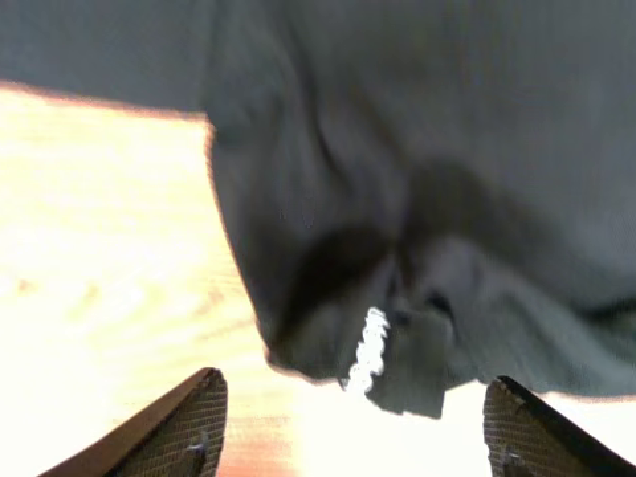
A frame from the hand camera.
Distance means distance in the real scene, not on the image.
The distance from pixel column 310, row 212 to pixel column 354, row 191 is 2.0 cm.
The distance from pixel column 408, row 105 to pixel column 615, row 325 is 12.2 cm.
The distance from pixel column 77, row 64 to pixel column 427, row 264 is 16.2 cm.
